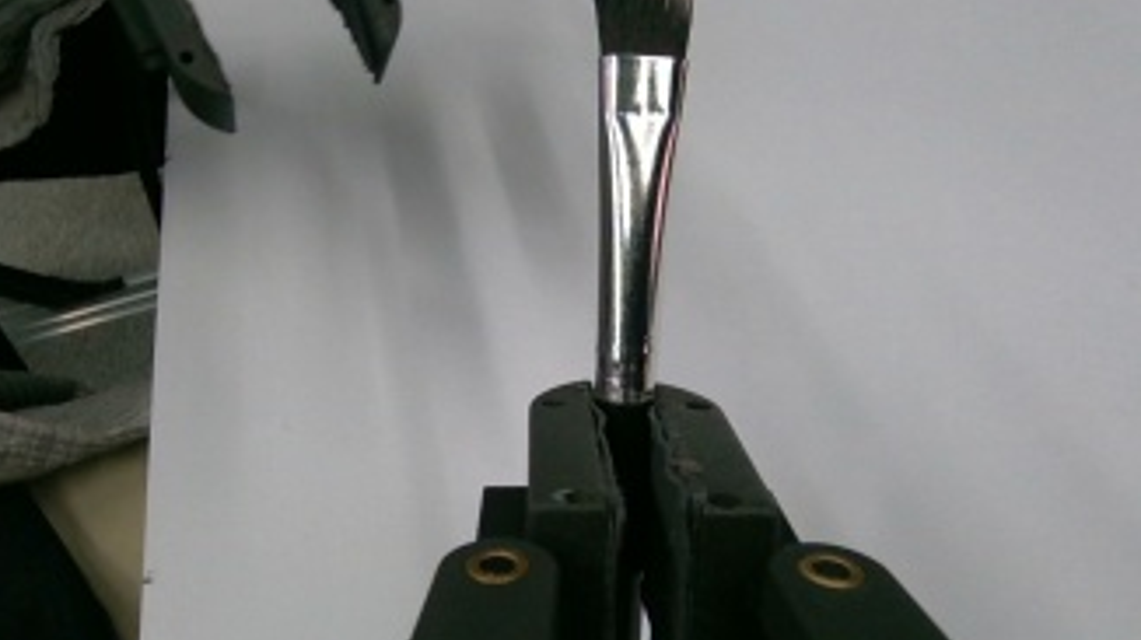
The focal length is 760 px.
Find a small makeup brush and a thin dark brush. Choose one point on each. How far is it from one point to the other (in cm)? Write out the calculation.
Small makeup brush: pixel (631, 152), depth ≈ 8.9 cm
Thin dark brush: pixel (638, 5), depth ≈ 8.5 cm
Gap in the image plane ≈ 1.5 cm
Depth gap = 8.9 − 8.5 = 0.4 cm
Straight-line distance = √(gap in the image plane² + depth gap²) = √(1.5² + 0.4²) = 1.6 cm
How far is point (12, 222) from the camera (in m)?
1.35
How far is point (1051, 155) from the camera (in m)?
0.26
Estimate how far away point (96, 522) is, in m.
0.36
